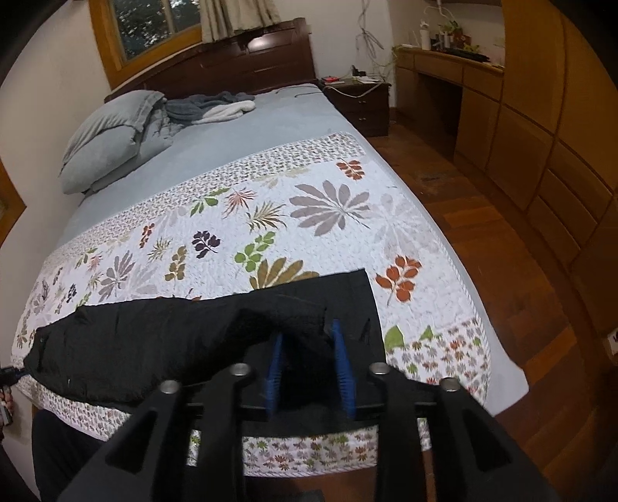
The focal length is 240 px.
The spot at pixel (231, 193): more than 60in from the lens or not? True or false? false
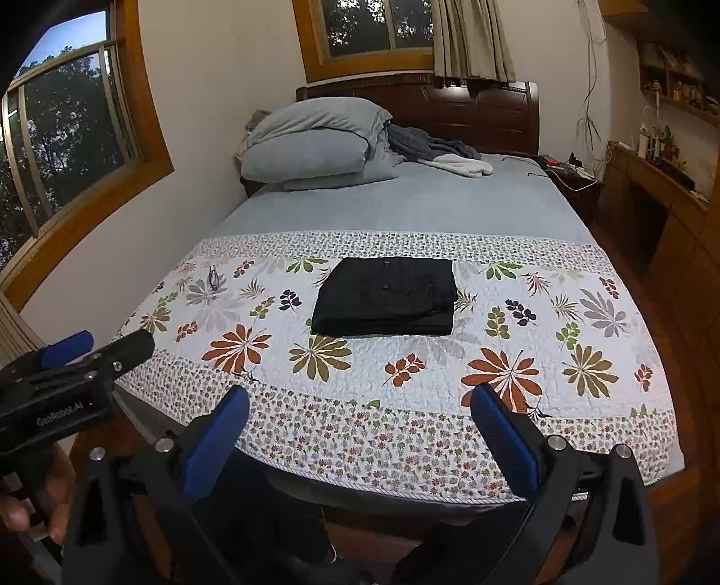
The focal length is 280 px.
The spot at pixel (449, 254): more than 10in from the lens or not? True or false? true
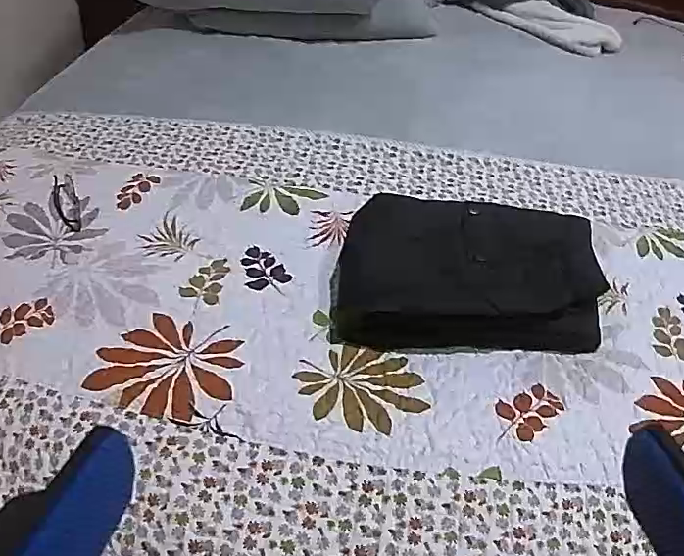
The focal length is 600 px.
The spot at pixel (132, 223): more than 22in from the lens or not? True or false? true
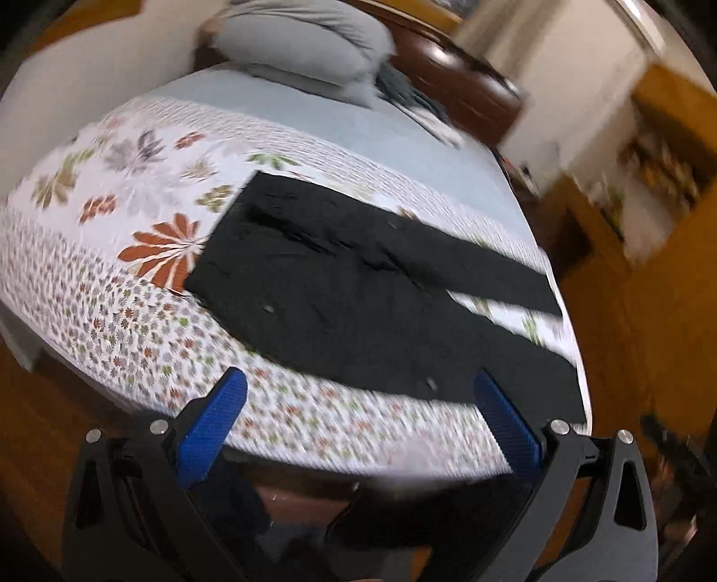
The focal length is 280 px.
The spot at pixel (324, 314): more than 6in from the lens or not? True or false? true
